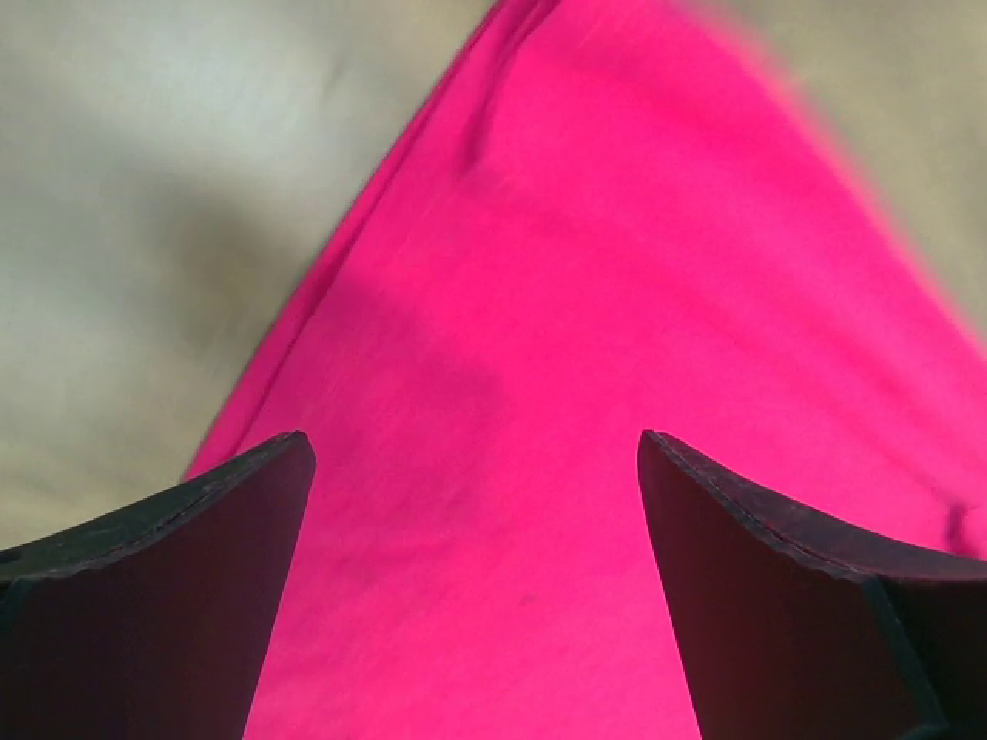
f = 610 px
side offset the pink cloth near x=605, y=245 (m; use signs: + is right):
0.05
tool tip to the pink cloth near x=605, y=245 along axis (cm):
11
